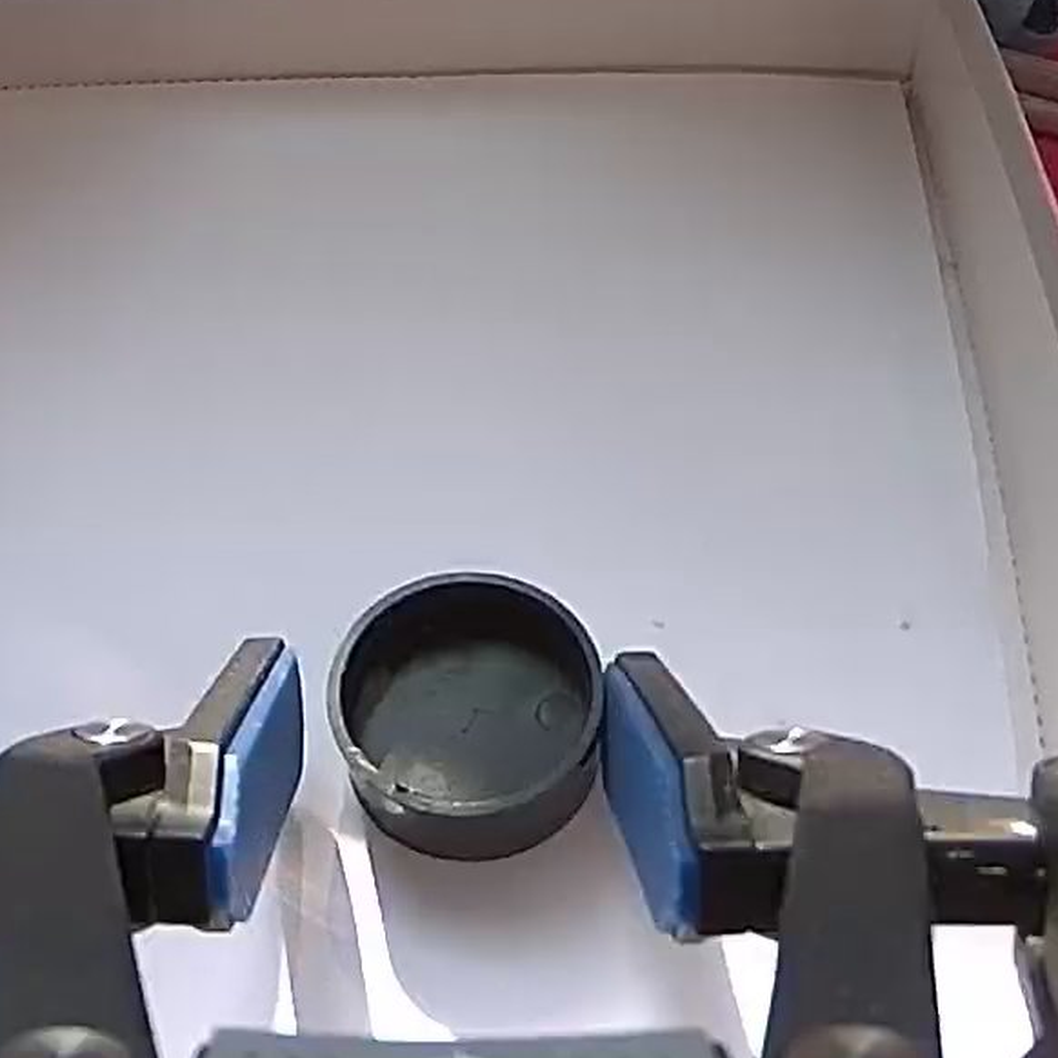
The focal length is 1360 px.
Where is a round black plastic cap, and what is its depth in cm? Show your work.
Location: (468, 737)
Edge pixels: (467, 575), (467, 860)
Size in pixels = 860 - 575 = 285 px
Physical size: about 3.7 cm
Depth = focal length * physical size / size in pixels = 1360 * 3.7 / 285 = 17.7 cm
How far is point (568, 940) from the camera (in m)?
0.16
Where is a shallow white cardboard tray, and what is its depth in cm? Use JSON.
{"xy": [1028, 282], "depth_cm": 19.5}
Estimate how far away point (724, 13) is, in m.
0.26
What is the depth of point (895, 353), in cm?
21.5
